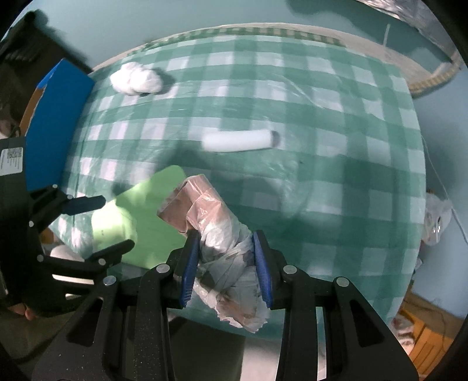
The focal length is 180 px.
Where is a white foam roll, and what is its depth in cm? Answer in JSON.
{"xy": [254, 139], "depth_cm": 16.7}
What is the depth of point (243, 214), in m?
0.173
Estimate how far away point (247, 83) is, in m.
0.193
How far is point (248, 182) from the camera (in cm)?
17.7
